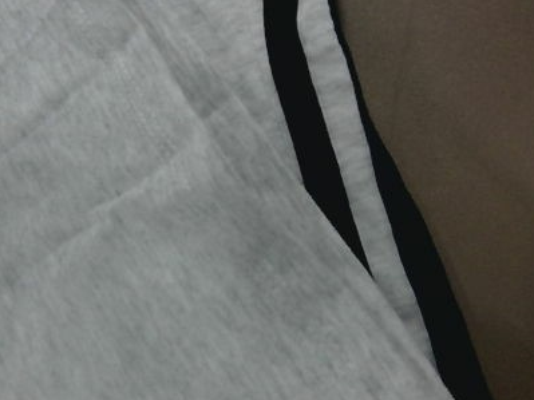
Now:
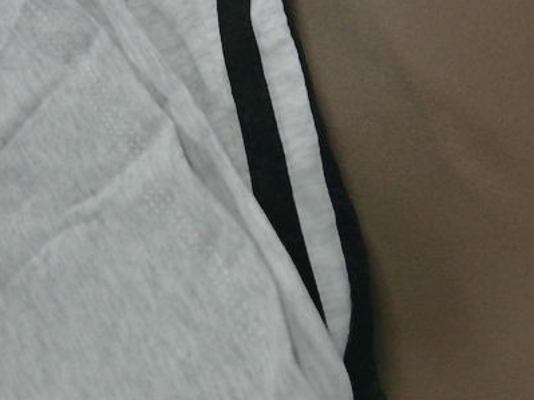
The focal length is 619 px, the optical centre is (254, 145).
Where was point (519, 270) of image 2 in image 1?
out of view
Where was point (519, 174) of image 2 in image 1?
out of view
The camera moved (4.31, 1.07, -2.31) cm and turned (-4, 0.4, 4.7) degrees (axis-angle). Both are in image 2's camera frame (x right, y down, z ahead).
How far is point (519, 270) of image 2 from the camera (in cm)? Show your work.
In image 1: out of view, so can't triangulate
Depth ≈ 18.4 cm
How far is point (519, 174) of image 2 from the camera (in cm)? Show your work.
In image 1: out of view, so can't triangulate
Depth ≈ 18.6 cm
